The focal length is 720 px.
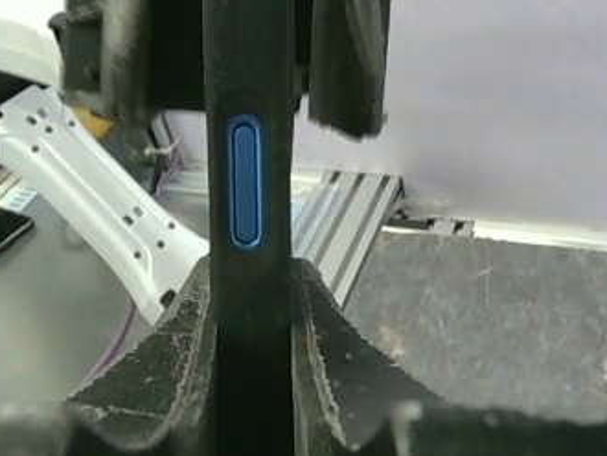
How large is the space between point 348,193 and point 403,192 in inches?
2.49

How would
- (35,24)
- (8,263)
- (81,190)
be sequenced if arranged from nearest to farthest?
1. (35,24)
2. (81,190)
3. (8,263)

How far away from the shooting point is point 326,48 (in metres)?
0.162

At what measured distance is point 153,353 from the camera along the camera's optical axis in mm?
95

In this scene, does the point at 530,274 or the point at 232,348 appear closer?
the point at 232,348

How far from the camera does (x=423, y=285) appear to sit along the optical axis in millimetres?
681

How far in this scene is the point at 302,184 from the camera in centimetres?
83.1

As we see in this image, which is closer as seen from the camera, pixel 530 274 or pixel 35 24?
pixel 35 24

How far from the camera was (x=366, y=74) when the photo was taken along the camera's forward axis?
0.449 ft

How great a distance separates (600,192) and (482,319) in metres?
0.193

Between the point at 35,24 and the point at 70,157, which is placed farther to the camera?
the point at 70,157

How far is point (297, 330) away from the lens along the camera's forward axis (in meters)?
0.106

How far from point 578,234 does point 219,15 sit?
0.690 metres

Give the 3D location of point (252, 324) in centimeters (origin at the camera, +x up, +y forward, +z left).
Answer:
(-1.4, 10.5, 0.7)

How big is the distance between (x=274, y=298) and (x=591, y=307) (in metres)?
0.578

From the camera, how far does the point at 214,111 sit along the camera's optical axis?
0.100 metres

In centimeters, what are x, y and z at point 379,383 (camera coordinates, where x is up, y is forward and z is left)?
(-1.8, 8.6, -0.9)

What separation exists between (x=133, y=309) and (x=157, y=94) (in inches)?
22.31

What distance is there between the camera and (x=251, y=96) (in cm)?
10.0

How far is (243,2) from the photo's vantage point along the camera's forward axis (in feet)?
0.319

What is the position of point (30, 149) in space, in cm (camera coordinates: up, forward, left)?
(5.7, 51.3, 20.0)

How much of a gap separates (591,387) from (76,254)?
556 millimetres

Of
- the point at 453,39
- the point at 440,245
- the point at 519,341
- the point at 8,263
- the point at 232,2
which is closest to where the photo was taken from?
the point at 232,2
